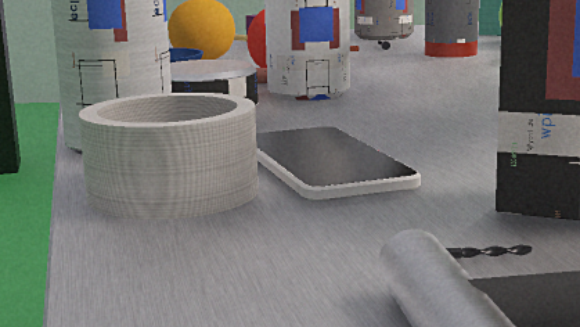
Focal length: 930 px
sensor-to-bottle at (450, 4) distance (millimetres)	969
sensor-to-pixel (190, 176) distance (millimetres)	469
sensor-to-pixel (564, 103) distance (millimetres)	440
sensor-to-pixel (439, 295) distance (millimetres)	303
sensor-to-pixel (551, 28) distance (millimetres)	434
